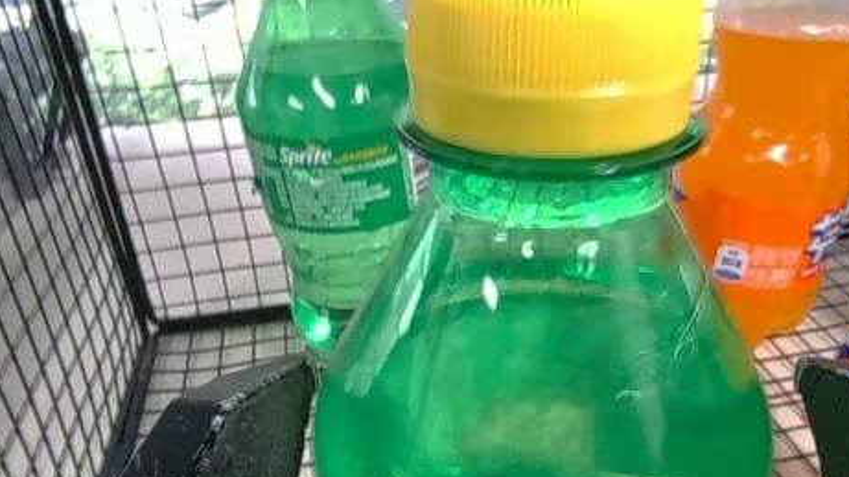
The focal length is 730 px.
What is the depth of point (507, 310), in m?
0.09
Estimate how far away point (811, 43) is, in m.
0.22
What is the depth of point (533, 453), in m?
0.09
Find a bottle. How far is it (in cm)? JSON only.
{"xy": [549, 453], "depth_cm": 8.6}
